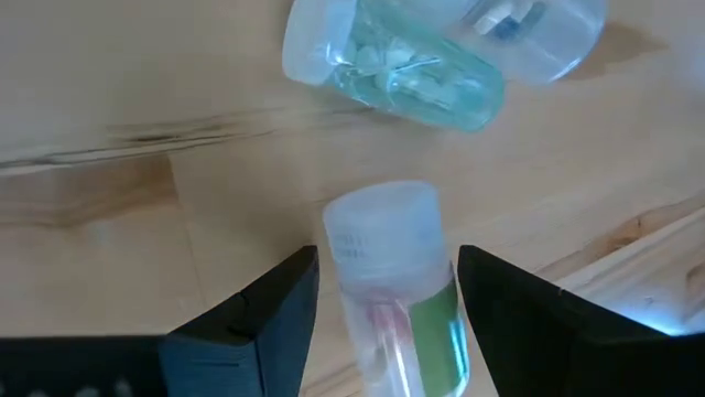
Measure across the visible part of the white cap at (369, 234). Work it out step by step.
Real size: about 3.0 cm
Opposite edges: (330, 242), (440, 221)
Size in pixels = sqrt((440 - 330)^2 + (242 - 221)^2) = 112 px
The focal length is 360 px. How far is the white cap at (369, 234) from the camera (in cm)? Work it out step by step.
Distance = focal length * real size / size in pixels = 360 * 3.0 / 112 = 9.6 cm
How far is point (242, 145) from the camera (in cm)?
9.1
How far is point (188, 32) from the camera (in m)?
0.08
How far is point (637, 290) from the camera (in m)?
0.21
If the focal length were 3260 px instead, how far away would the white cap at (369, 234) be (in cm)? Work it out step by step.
Distance = focal length * real size / size in pixels = 3260 * 3.0 / 112 = 87.3 cm
